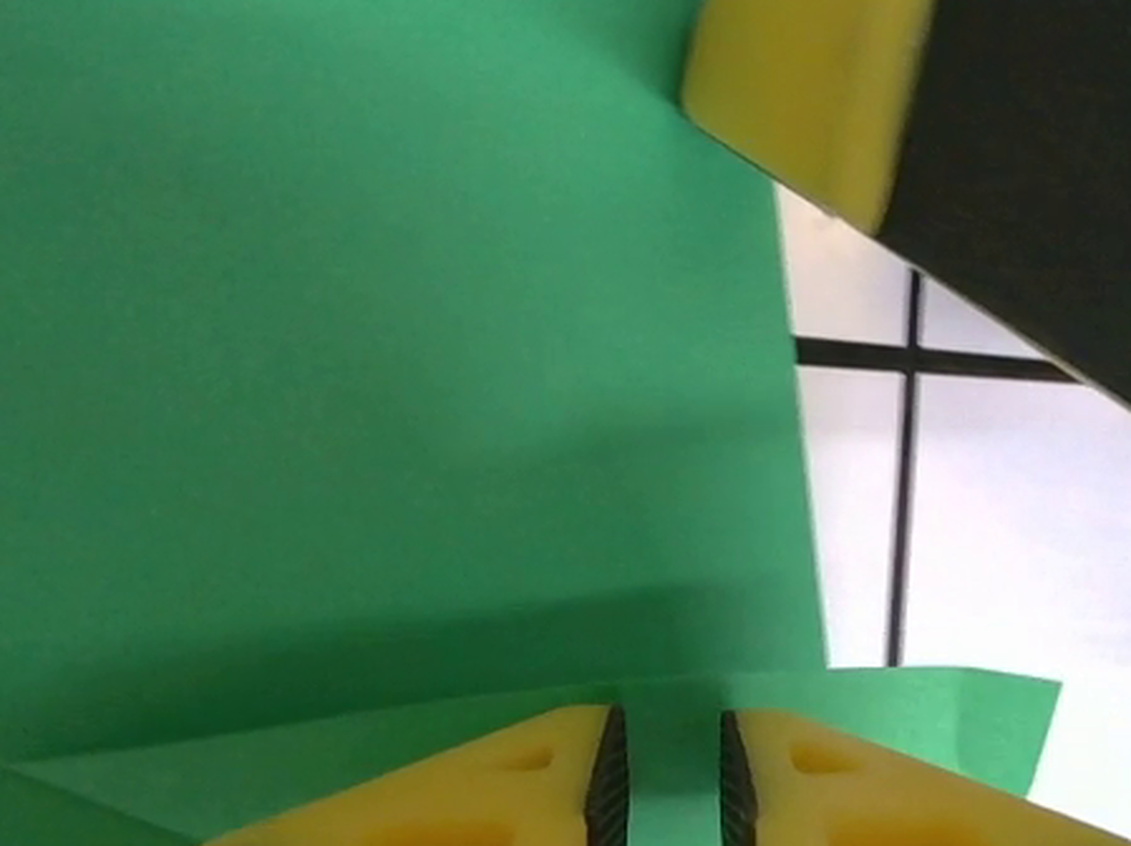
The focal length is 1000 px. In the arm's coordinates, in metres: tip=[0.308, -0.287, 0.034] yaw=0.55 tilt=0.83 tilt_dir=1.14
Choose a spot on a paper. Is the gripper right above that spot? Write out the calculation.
Paper: at (361, 237)
Spot straight below the gripper: (540, 694)
Gap right in the image ≈ -0.020 m
Gap up in the image ≈ 0.048 m
Image right, in the arm's axes = (cos(yaw), sin(yaw)) = (cos(0.55), sin(0.55)) = (0.853, 0.523)
Image up, in the arm's axes = (-sin(yaw), cos(yaw)) = (-0.523, 0.853)
Move = gap right × image right + gap up × image up = -0.020 × (0.853, 0.523) + 0.048 × (-0.523, 0.853) = (-0.042, 0.030) m
New position = tip + move = (0.308, -0.287) + (-0.042, 0.030) = (0.266, -0.257) m
Distance to move = √((-0.042)² + 0.030²) = 0.052 m
Lined up (within 0.02 m)? 0.052 ≥ 0.02, so no
